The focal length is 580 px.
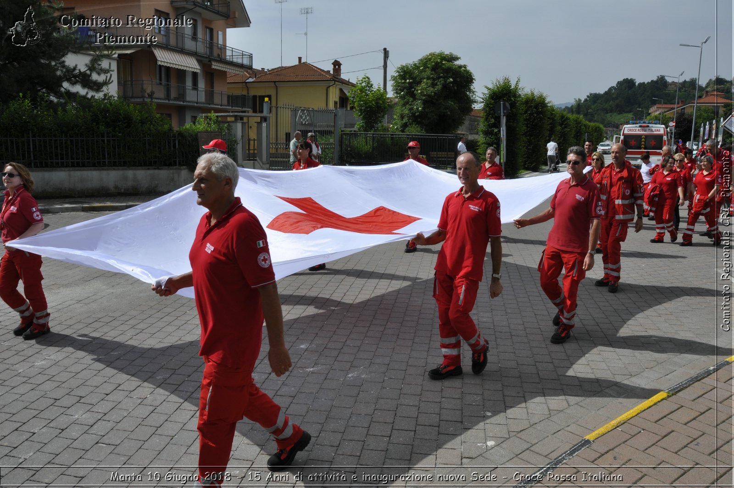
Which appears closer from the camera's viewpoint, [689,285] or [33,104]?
[689,285]

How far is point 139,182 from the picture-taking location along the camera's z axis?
19734 mm

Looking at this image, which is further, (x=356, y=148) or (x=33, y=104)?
(x=356, y=148)

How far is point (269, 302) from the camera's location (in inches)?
129

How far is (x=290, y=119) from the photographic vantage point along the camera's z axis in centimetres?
2577

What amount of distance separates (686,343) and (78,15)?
78.5 feet

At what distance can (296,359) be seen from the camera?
590cm

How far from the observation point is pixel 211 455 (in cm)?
324

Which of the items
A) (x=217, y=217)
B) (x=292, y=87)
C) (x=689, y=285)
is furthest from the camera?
(x=292, y=87)

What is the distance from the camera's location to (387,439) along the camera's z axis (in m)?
4.30

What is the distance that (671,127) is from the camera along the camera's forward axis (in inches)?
1581

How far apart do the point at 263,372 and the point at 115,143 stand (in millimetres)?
16168

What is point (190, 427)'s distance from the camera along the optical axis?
4488 mm

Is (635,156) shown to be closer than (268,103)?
No

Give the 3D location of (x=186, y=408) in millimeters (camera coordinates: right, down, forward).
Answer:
(-1507, 1367, 4816)

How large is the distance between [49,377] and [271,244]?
101 inches

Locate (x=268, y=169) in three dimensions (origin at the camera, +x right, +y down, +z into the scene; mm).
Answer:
(-4339, -3282, 25391)

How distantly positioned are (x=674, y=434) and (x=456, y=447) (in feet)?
5.43

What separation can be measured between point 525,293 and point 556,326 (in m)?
1.64

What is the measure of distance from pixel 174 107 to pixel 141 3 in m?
7.32

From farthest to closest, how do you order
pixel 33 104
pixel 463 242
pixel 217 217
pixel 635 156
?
pixel 635 156 → pixel 33 104 → pixel 463 242 → pixel 217 217

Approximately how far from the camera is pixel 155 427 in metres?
4.47

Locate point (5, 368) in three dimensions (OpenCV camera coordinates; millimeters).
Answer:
(-3469, 1198, 5555)
